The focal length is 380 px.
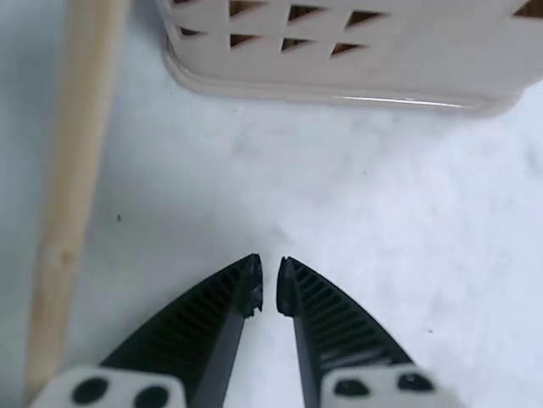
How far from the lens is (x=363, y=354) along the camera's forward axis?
88 mm

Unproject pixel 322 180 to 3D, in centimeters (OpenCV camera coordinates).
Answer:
(1.8, -1.0, 16.9)

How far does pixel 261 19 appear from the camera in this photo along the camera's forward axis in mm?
145

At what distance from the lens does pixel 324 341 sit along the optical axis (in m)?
0.09

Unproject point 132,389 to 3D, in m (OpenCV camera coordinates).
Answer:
(-0.028, 0.035, 0.074)

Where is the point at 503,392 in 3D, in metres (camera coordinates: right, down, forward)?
(0.098, 0.082, 0.168)

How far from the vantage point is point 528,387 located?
0.554ft

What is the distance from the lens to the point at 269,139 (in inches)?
6.64

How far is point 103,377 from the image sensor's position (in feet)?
0.25

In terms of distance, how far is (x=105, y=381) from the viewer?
7.6cm

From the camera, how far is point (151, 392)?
0.07 metres

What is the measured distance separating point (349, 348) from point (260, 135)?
0.10 metres

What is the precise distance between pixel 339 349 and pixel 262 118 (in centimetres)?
11.0

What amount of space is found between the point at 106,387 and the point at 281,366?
0.308ft

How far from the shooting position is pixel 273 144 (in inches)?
6.64
